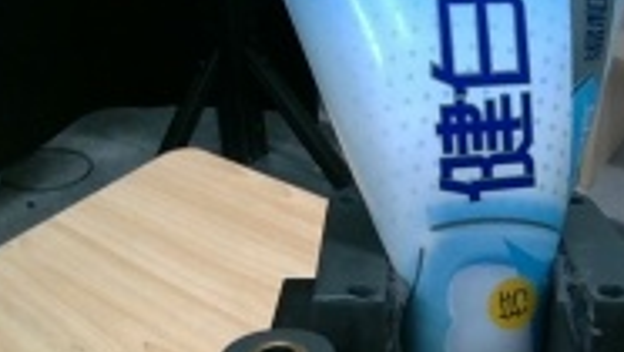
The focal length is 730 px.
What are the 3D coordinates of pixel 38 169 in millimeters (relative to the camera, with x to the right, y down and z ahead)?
(-636, -14, 1789)

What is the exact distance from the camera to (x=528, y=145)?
0.079 meters

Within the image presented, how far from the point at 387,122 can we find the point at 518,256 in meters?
0.022

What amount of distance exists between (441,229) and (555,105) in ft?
0.062

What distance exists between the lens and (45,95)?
1.669 metres

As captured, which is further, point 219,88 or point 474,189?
point 219,88

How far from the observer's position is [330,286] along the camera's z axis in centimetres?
7.8

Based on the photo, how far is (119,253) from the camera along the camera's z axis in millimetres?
524

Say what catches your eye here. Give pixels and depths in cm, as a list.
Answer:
- toothpaste tube (488, 129): 7.9 cm

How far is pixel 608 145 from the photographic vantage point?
1581 mm

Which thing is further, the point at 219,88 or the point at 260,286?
the point at 219,88

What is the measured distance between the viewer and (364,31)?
0.260 ft

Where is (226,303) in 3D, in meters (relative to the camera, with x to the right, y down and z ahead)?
(-0.053, 0.082, 0.471)

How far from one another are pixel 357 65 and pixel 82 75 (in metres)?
1.735

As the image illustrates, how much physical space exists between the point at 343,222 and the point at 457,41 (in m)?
0.029

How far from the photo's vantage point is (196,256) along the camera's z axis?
514 mm

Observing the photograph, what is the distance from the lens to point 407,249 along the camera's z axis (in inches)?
3.26

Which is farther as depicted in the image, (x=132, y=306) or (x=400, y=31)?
(x=132, y=306)
